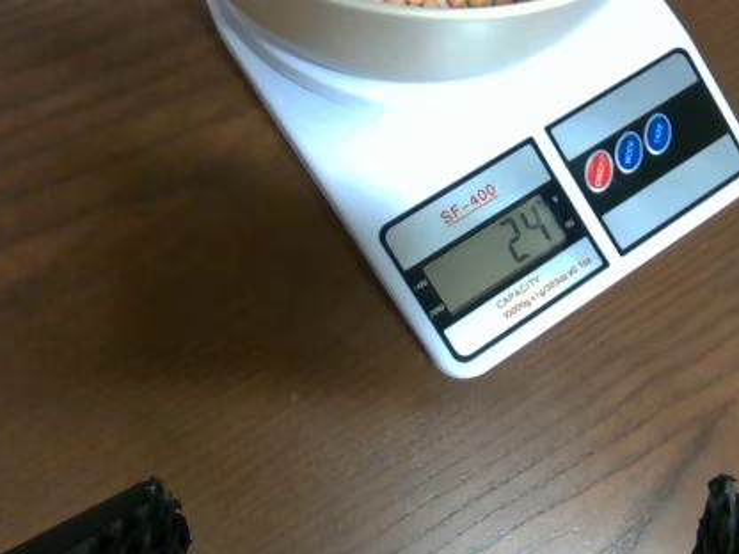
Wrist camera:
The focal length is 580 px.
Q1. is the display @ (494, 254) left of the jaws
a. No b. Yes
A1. a.

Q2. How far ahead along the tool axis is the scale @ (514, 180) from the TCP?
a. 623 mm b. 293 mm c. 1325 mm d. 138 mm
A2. d.

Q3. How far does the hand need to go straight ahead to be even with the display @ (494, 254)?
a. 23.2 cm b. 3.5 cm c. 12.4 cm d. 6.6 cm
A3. c.

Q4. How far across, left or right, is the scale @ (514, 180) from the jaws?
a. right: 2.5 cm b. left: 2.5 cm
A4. a.

